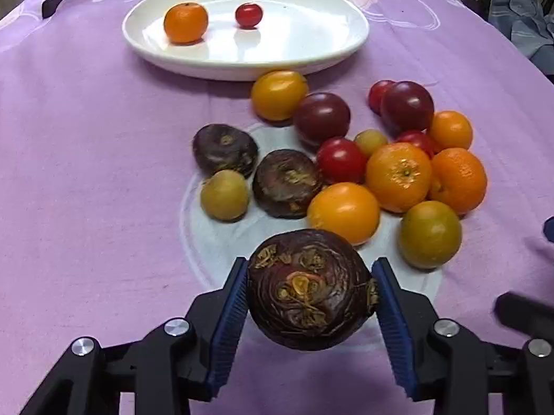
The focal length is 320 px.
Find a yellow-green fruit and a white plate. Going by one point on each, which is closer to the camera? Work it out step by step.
Yellow-green fruit: pixel (225, 190), depth: about 17.0 cm
White plate: pixel (308, 28), depth: about 34.2 cm
Depths: 17.0 < 34.2
Closer to the camera: yellow-green fruit
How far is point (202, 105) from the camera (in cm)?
24.0
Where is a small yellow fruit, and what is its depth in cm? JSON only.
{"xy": [369, 140], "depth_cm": 21.4}
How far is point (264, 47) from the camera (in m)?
0.300
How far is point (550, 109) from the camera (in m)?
0.348
